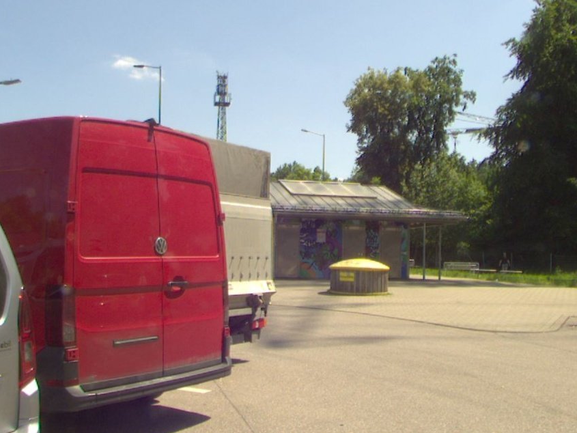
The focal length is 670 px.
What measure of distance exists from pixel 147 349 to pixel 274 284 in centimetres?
442

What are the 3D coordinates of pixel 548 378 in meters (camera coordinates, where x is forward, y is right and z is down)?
(8.14, 3.16, 1.89)

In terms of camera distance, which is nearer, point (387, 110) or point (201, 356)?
point (201, 356)

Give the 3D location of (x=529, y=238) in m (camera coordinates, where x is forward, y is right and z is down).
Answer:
(54.30, 19.35, 1.67)

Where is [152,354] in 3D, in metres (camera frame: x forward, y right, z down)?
(5.34, -1.10, 1.07)

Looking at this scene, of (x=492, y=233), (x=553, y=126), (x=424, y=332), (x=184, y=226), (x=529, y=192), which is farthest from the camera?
(x=492, y=233)

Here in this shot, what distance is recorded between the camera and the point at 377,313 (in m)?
16.6

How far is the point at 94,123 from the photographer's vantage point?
5.15m

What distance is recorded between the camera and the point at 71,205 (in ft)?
16.0

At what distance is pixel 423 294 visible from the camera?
2169 centimetres

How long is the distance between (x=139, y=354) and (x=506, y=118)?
55855 mm

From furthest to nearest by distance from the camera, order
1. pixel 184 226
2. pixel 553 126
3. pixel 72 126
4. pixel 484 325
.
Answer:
pixel 553 126
pixel 484 325
pixel 184 226
pixel 72 126

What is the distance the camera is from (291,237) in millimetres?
29254

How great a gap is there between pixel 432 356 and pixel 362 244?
2040 centimetres

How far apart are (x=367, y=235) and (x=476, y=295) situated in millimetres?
9062

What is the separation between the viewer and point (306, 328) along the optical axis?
13405 mm

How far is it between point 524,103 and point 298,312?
40262 mm

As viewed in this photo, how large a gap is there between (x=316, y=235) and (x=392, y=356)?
19.7m

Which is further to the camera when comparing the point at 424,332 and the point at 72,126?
the point at 424,332

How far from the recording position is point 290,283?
25493 millimetres

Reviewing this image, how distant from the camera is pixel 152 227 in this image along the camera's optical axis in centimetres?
547

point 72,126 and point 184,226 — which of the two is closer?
point 72,126

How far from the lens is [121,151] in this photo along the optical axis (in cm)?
529
